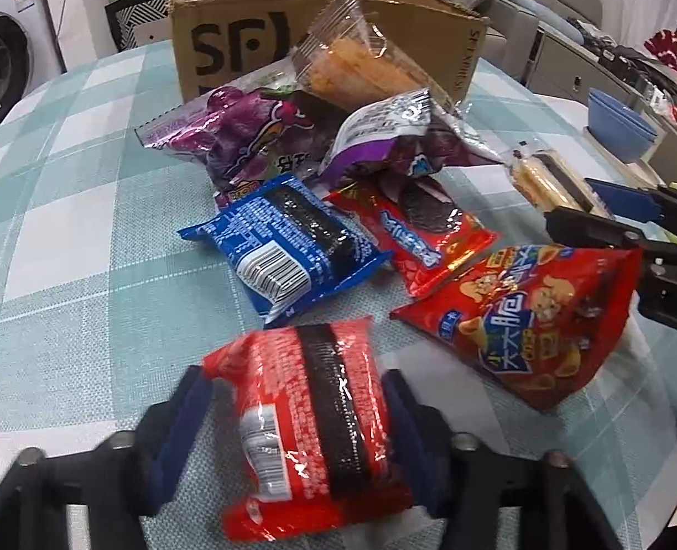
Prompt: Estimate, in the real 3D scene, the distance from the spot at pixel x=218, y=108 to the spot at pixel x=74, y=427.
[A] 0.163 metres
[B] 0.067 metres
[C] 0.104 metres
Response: A

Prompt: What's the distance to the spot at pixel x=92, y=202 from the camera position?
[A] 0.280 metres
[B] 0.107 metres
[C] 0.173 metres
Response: C

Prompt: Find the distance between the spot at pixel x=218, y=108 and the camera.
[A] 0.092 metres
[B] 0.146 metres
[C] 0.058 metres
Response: B

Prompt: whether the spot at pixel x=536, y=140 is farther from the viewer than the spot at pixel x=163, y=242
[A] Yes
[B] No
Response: A

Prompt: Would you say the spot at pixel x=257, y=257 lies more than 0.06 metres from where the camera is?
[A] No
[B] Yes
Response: B

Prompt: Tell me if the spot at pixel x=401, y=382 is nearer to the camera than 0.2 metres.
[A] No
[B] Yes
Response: B

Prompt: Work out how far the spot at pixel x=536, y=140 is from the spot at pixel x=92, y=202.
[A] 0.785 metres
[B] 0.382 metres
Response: B

